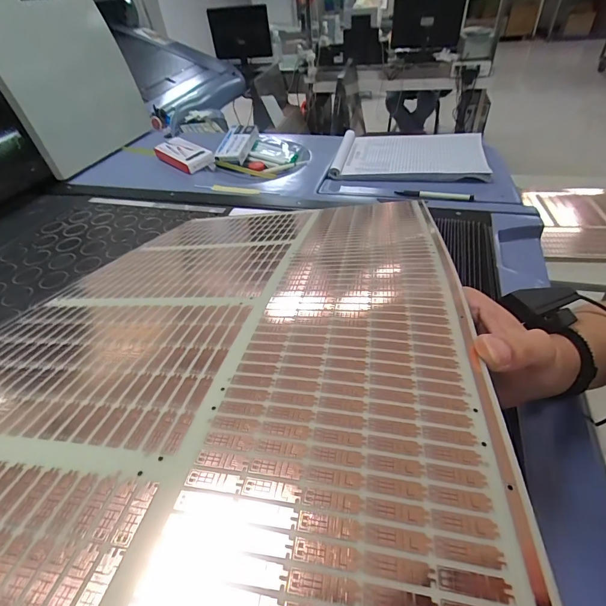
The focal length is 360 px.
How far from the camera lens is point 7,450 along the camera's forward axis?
0.500 ft

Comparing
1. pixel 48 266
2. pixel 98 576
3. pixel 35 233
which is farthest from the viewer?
pixel 35 233

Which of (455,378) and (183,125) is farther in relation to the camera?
(183,125)

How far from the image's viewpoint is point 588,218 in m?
1.067

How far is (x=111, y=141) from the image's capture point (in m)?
0.991

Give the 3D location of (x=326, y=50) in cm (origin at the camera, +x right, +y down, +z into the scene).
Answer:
(15.6, -170.4, 240.4)

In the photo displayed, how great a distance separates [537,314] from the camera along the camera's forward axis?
30.0 cm

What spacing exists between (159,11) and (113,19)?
1.973ft

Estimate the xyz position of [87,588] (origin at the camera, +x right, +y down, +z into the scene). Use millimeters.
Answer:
(-66, 88, 109)

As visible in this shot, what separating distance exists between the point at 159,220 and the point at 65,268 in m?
0.176

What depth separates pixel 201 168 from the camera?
79.6 cm

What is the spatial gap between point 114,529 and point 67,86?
42.21 inches

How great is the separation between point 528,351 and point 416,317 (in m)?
0.061

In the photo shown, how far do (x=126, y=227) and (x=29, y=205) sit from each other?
0.304 metres

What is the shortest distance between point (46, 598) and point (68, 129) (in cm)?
109.8

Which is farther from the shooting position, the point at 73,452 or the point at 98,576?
the point at 73,452

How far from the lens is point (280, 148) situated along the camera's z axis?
0.890 metres

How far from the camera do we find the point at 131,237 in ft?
2.054

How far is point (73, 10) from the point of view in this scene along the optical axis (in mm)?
799

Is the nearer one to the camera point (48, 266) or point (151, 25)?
point (48, 266)

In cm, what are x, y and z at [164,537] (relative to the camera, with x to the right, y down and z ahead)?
(-4.7, 7.9, 12.0)

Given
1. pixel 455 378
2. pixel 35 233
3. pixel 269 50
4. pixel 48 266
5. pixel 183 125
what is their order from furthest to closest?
1. pixel 269 50
2. pixel 183 125
3. pixel 35 233
4. pixel 48 266
5. pixel 455 378

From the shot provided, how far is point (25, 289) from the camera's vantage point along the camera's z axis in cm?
53.8
